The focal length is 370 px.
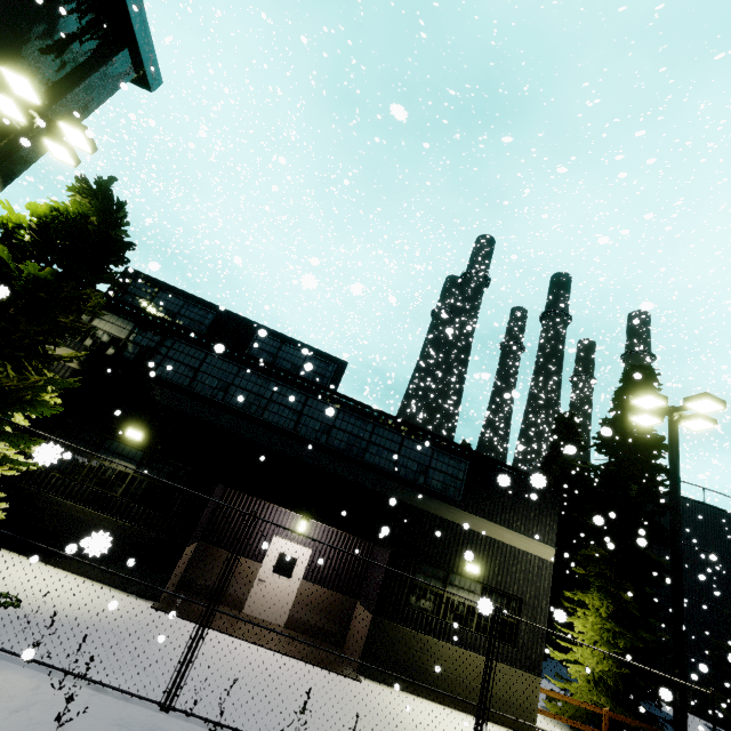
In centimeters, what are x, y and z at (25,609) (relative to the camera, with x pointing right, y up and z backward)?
(-671, -481, -721)

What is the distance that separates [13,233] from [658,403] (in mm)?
18071

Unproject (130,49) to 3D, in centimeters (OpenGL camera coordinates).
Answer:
(-808, 1087, -1258)

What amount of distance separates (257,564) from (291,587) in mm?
1449

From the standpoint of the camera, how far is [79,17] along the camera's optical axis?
36.5 ft

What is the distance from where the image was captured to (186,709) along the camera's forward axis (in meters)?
5.67

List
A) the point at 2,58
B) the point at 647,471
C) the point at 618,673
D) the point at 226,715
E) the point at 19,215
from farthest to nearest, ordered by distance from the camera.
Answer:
the point at 647,471 > the point at 618,673 > the point at 2,58 > the point at 19,215 > the point at 226,715

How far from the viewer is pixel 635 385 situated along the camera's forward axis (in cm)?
2406

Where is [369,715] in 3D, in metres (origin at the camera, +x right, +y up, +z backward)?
(0.09, -8.07, -8.43)

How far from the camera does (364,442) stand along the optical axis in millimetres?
13352

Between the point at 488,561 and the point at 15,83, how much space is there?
62.1ft

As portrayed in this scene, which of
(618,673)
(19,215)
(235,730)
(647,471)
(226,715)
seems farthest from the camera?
(647,471)

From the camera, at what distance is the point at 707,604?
22.4 metres

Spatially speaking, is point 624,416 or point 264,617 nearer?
point 264,617

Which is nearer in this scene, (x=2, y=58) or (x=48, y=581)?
(x=48, y=581)

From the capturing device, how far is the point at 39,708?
485 centimetres

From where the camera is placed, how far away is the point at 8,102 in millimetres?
9273

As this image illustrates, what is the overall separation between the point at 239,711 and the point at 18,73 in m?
14.3

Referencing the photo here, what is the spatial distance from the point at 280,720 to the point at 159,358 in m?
10.6

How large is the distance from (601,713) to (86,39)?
27.7m

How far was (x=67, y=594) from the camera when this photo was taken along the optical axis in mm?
8602

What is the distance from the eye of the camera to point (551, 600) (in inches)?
821
